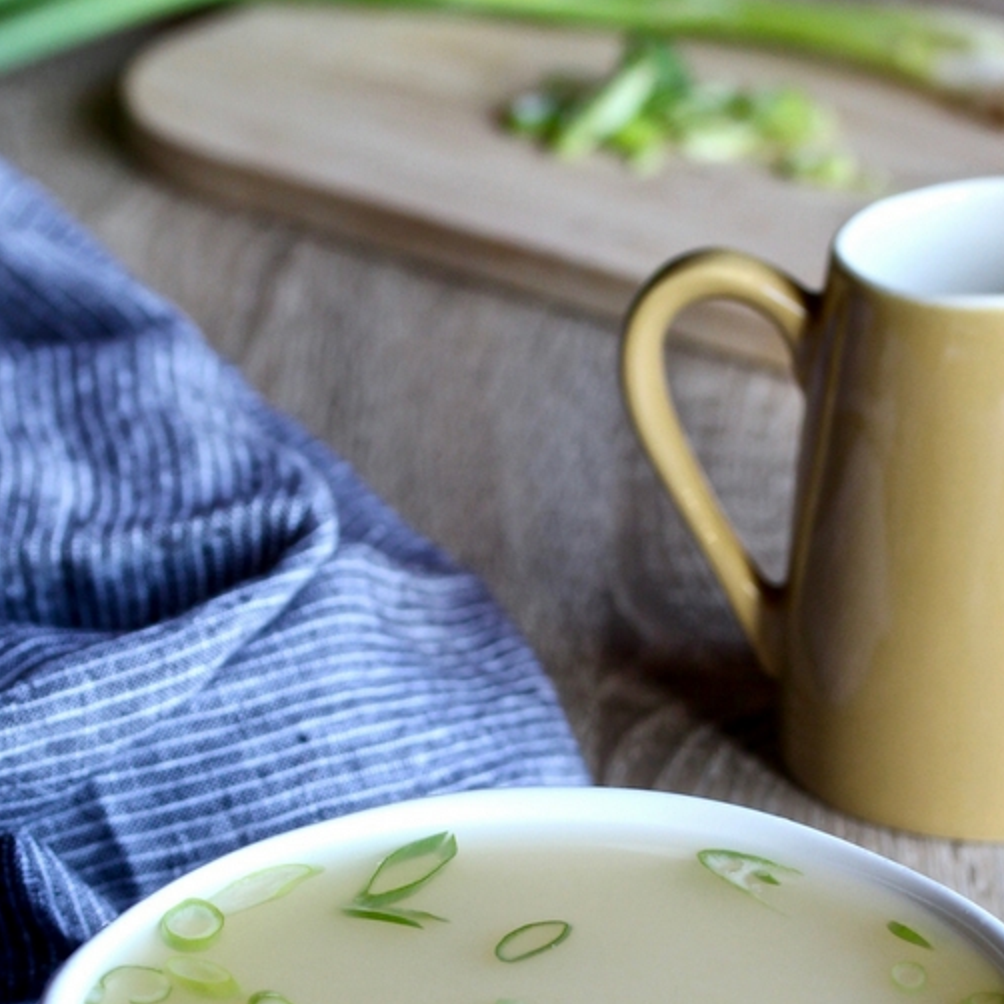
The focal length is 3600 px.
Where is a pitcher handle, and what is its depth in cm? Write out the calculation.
Location: (671, 435)
Endpoints: (693, 259), (773, 673)
Span in the image = √((773 - 693)² + (673 - 259)²) = 422 px
Real span ≈ 8.3 cm
Depth = focal length · real span / span in the image = 3600 · 8.3 / 422 = 70.8 cm
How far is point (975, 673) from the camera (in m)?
0.663
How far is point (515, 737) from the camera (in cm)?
67.9
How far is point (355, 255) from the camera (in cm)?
100.6
